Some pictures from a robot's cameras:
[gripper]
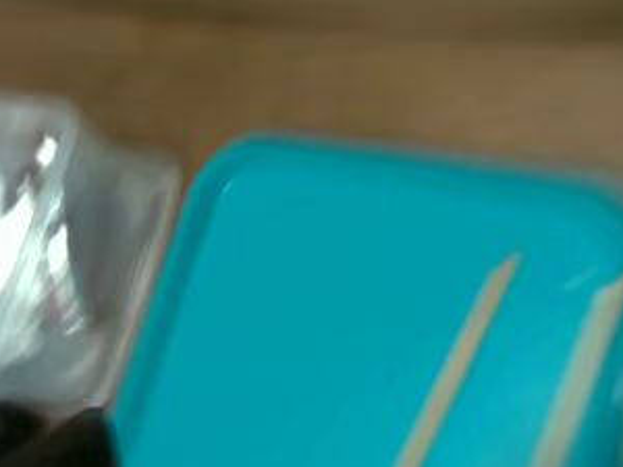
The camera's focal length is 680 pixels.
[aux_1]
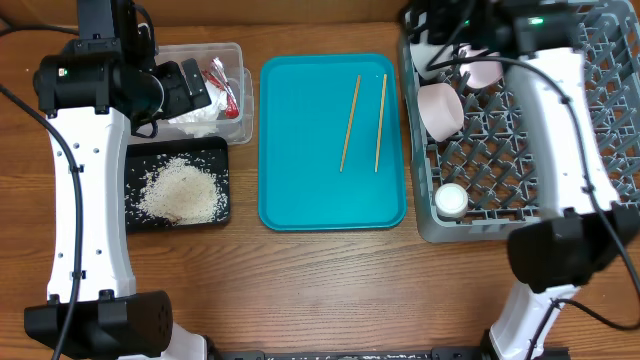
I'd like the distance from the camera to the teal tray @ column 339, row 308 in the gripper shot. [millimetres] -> Its depth is about 416 mm.
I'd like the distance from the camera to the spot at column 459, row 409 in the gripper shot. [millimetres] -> Roughly 365 mm from the viewpoint.
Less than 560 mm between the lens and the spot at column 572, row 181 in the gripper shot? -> Yes.
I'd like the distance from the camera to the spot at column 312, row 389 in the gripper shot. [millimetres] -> Maybe 408 mm.
